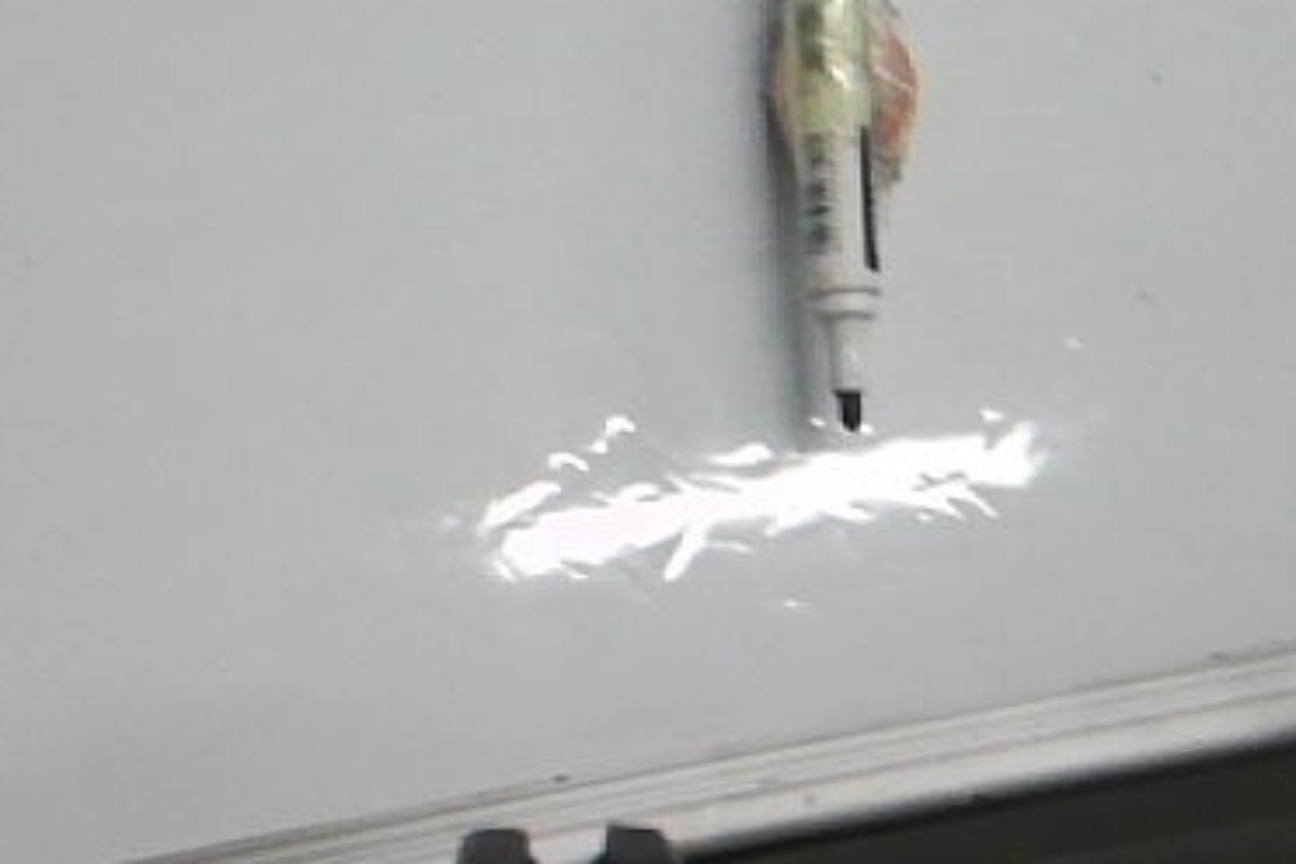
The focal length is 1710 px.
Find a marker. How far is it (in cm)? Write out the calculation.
Pixel: (827, 95)
Edge pixels: (782, 84), (872, 82)
Apparent span = sqrt((872 - 782)^2 + (84 - 82)^2) = 90 px
Real span ≈ 1.8 cm
Depth = focal length * real span / apparent span = 1710 * 1.8 / 90 = 34.2 cm
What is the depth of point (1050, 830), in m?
0.352
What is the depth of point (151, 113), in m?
0.346
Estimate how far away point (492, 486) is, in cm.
34.2
